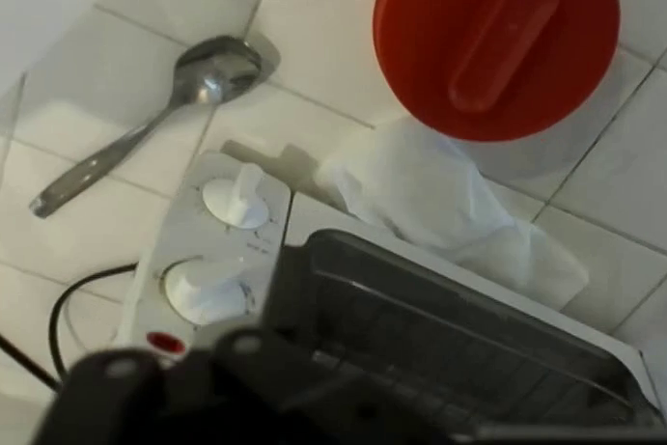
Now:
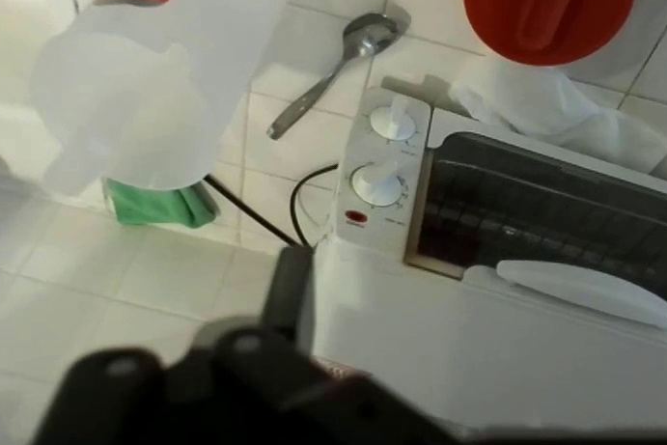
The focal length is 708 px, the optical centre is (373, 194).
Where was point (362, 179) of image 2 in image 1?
[184, 279]
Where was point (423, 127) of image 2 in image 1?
[280, 215]
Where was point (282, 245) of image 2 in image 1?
[28, 381]
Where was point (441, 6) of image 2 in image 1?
[327, 46]
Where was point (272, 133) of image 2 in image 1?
[39, 207]
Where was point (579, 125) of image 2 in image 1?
[485, 239]
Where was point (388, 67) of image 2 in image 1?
[234, 126]
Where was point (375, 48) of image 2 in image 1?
[223, 91]
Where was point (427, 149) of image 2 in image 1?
[284, 247]
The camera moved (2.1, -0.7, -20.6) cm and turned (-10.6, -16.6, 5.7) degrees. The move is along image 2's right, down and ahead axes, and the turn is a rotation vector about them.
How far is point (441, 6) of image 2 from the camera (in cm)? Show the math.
In image 1: (327, 46)
Lens distortion: small
Without the rotation = (327, 46) rotated by (10.6, 16.6, -5.7) degrees = (516, -108)
Parallax in y = -108 - 6 = -114 px
Pixels from centre = -108 - 194 = -302 px
Depth = (focal length * move down - pixels from centre * move ahead) / parallax = (708 * (-0.7) - (-302) * (-20.6)) / (-114) = (-495.6 - 6221.2) / (-114) = -6716.8 / (-114) = 58.9 cm
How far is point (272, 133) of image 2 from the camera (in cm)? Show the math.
In image 1: (39, 207)
Lens distortion: small
Without the rotation = (39, 207) rotated by (10.6, 16.6, -5.7) degrees = (260, 100)
Parallax in y = 100 - 133 = -33 px
Pixels from centre = 100 - 194 = -94 px
Depth = (focal length * move down - pixels from centre * move ahead) / parallax = (708 * (-0.7) - (-94) * (-20.6)) / (-33) = (-495.6 - 1936.4) / (-33) = -2432 / (-33) = 73.7 cm
